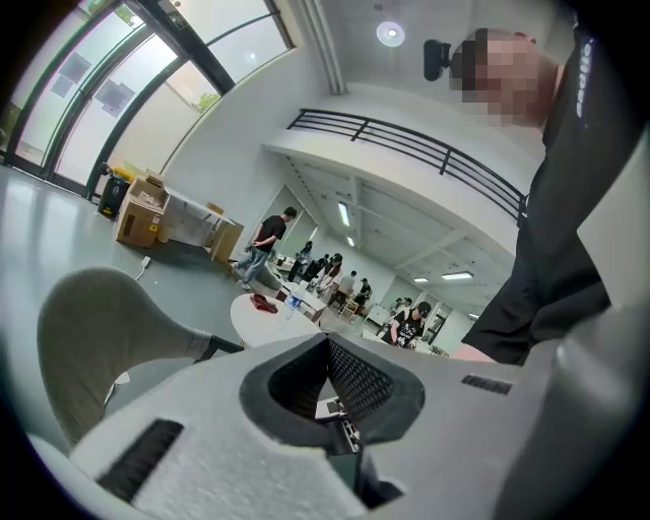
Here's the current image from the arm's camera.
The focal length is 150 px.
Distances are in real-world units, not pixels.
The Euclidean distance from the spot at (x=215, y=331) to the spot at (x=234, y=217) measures 256 centimetres.
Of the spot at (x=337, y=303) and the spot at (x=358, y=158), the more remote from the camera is the spot at (x=337, y=303).
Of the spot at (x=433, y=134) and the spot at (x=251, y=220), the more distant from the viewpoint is the spot at (x=251, y=220).
